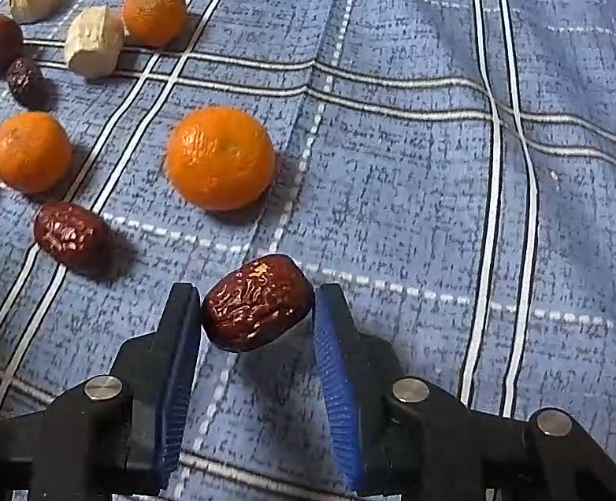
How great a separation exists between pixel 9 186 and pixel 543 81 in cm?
22.5

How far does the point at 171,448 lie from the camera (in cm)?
7.5

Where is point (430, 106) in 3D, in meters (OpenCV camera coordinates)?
(0.049, -0.055, 0.180)

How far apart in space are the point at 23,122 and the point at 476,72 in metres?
0.18

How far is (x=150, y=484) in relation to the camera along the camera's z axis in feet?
0.21

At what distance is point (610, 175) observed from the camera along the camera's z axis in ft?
0.54

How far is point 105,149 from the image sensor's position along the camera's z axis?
177mm

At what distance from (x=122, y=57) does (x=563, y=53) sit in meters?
0.21

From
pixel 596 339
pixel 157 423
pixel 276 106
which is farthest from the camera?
pixel 276 106

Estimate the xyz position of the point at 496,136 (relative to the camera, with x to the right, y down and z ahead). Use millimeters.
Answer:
(72, -40, 169)

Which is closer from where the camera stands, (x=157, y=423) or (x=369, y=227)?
(x=157, y=423)

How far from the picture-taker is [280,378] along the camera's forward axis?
139 millimetres

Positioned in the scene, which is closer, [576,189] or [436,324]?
[436,324]

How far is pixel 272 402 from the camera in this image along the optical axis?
0.445 feet

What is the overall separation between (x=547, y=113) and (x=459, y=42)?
2.03 inches

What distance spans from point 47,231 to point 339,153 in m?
0.11

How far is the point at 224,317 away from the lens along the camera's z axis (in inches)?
4.65

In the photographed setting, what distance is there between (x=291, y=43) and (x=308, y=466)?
0.17m

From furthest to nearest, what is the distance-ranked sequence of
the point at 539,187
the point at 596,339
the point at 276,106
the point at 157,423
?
the point at 276,106
the point at 539,187
the point at 596,339
the point at 157,423

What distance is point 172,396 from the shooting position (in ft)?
0.26

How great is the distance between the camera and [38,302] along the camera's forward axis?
14.8 cm

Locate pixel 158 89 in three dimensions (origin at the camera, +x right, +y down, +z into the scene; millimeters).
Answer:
(-63, -68, 191)

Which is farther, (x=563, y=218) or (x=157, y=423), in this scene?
(x=563, y=218)
